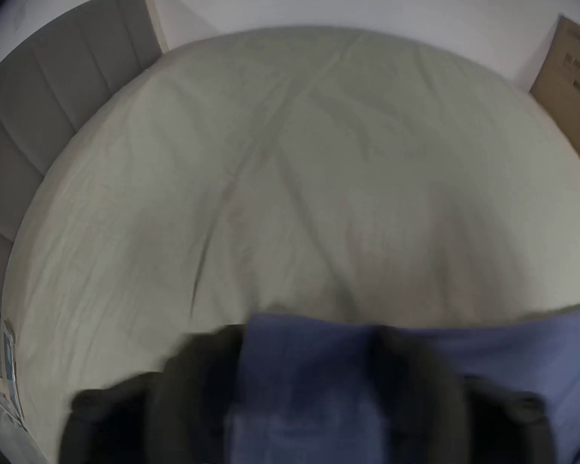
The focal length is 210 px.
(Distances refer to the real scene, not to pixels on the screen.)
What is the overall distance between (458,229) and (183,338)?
191mm

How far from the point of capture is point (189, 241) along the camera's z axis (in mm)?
132

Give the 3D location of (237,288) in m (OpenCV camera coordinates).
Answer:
(-0.030, 0.031, 0.116)

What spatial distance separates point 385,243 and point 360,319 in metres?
0.048

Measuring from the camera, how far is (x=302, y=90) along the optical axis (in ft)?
0.700

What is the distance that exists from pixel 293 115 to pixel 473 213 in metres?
0.182

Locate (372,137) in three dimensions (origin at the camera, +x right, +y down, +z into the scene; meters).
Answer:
(0.071, -0.084, 0.166)

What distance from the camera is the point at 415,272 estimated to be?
0.359 feet

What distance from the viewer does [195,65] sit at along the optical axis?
323mm

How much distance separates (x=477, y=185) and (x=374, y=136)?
0.342ft

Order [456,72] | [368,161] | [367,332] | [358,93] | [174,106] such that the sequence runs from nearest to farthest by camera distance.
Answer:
1. [367,332]
2. [368,161]
3. [358,93]
4. [174,106]
5. [456,72]

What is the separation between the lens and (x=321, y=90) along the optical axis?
21.2 cm

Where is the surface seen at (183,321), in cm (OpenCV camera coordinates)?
(-6.3, 5.2, 10.9)

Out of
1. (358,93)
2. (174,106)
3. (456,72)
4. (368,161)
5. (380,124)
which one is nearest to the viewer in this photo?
(368,161)

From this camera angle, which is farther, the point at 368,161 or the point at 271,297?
the point at 368,161

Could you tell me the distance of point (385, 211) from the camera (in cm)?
13.0

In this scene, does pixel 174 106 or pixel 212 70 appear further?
pixel 212 70

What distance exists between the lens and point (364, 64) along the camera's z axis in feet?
0.848

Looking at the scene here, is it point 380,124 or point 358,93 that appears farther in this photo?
point 358,93

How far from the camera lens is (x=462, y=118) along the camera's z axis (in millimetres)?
185

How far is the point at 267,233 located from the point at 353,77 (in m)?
0.252

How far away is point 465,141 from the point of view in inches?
6.41

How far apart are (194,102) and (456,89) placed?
405mm
